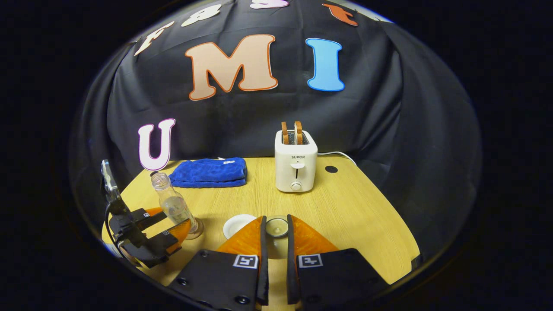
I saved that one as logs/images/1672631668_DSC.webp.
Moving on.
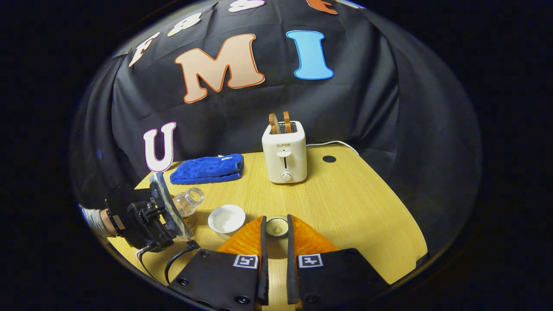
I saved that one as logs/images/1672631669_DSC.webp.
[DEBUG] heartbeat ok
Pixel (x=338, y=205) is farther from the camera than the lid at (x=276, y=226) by nineteen centimetres.
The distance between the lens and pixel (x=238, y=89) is forty-nine centimetres.
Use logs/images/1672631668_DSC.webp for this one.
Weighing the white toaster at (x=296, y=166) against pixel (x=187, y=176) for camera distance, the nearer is the white toaster at (x=296, y=166).
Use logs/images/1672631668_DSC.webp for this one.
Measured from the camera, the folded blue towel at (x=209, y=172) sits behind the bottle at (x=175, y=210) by thirty-one centimetres.
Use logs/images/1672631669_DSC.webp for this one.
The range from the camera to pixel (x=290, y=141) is thirty-five centimetres.
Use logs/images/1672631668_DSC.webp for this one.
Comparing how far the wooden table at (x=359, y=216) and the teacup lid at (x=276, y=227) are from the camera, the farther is the wooden table.
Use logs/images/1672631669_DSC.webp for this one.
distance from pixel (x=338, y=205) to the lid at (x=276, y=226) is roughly twenty-five centimetres
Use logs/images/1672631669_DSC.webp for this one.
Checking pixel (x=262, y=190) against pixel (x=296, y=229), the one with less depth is pixel (x=296, y=229).
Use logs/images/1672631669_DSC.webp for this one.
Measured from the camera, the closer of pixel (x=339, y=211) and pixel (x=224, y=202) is pixel (x=339, y=211).
